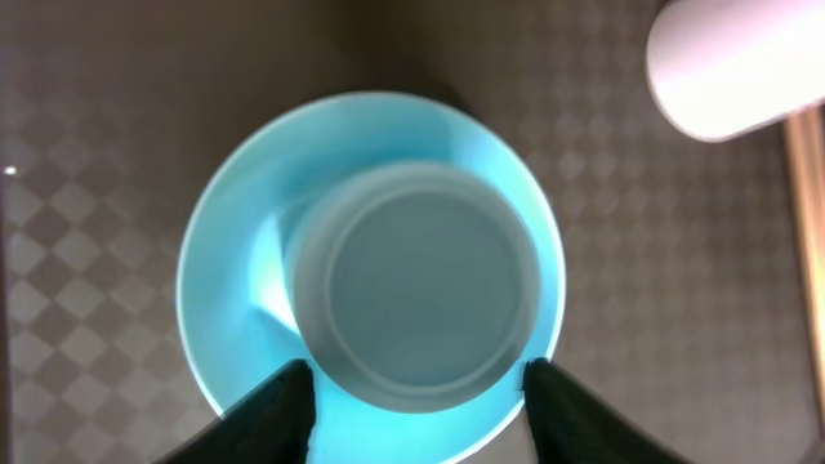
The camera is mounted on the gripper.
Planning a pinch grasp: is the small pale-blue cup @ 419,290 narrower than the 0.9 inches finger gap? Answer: no
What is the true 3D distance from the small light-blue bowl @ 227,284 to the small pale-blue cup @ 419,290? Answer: 8.2 centimeters
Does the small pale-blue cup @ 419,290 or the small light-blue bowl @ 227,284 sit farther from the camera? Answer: the small light-blue bowl
